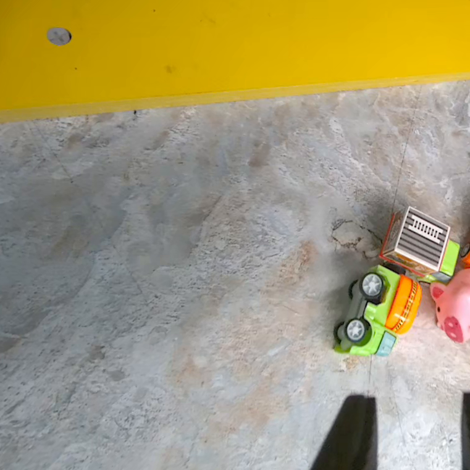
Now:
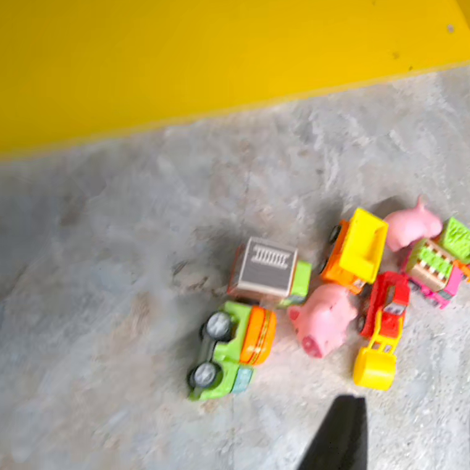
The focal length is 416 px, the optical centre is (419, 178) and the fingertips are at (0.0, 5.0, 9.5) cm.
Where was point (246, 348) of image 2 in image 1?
[393, 314]
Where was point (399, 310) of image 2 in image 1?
out of view
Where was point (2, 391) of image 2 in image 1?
[192, 302]
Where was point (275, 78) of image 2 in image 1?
[439, 55]
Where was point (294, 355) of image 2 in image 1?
[430, 333]
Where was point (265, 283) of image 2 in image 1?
[418, 253]
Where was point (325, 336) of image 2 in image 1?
[468, 321]
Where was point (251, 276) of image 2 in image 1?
[406, 244]
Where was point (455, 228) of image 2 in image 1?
out of view
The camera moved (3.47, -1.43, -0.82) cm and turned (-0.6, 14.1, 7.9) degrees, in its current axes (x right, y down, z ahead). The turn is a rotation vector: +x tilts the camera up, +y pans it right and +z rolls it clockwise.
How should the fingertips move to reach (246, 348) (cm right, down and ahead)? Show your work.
In image 1: (393, 314)
Lens distortion: small
Corrected for the turn = (393, 314) rotated by (0.6, -14.1, -7.9) degrees = (307, 324)
Shift in x = 307 - 246 = 61 px
Pixels from centre = 307 - 419 = -112 px
Depth = (focal length * move right - pixels from centre * move ahead) / shift = (416 * 3.47 - (-112) * (-0.82)) / 61 = (1443.52 - 91.84) / 61 = 1351.68 / 61 = 22.2 cm
Right of the camera ~ -9.1 cm
Down from the camera ~ 8.5 cm
From the fingertips = (right, down, depth) - fingertips = (-9.1, 8.5, 22.2) - (0.0, 5.0, 9.5) = (-9.1, 3.5, 12.7) cm
Would closing now pinch that exact spot? no
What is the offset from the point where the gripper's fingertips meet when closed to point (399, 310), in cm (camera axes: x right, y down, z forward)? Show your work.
In image 1: out of view, so can't triangulate
Depth by eye ~ 28.0 cm
Right of the camera ~ -1.3 cm
Down from the camera ~ 8.4 cm
From the fingertips = (right, down, depth) - fingertips = (-1.3, 8.4, 28.0) - (0.0, 5.0, 9.5) = (-1.3, 3.4, 18.5) cm
Would closing now pinch that exact spot? no
